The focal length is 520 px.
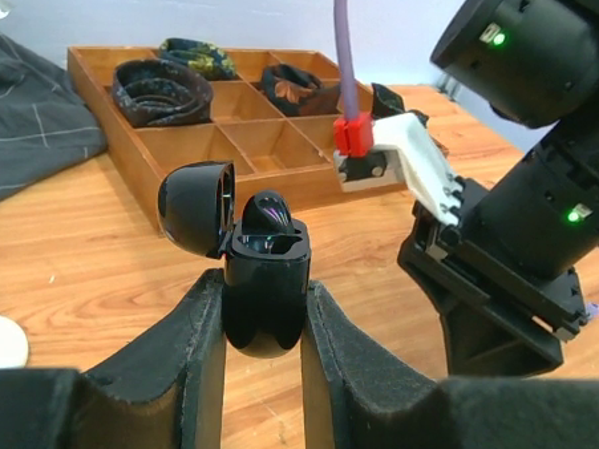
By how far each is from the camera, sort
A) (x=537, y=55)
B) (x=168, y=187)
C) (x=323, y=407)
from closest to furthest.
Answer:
(x=323, y=407)
(x=168, y=187)
(x=537, y=55)

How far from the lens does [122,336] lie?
1.089 feet

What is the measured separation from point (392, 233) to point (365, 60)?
0.421m

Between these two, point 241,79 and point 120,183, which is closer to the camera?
point 120,183

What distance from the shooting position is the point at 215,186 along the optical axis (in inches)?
4.50

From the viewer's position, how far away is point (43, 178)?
0.426 m

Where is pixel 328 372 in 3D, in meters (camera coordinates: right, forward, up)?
(0.004, 0.082, -0.023)

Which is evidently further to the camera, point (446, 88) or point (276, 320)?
point (446, 88)

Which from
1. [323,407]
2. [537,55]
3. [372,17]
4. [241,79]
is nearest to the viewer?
[323,407]

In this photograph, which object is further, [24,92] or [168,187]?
[24,92]

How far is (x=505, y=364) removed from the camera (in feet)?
0.986

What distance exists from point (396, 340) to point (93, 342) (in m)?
0.222

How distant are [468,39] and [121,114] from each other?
325 millimetres

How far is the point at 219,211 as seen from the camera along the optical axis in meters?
0.116

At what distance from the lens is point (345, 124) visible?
0.871 feet

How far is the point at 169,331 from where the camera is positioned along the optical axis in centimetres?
9.9

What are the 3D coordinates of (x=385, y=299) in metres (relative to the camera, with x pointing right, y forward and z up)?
(0.071, 0.438, -0.063)

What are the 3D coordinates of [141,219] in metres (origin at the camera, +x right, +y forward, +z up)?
(-0.132, 0.426, 0.004)

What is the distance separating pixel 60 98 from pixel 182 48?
176mm

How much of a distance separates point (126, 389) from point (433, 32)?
91.6 cm

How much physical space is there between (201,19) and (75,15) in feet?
0.502

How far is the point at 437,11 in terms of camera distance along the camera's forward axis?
0.854 metres

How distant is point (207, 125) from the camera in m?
0.482
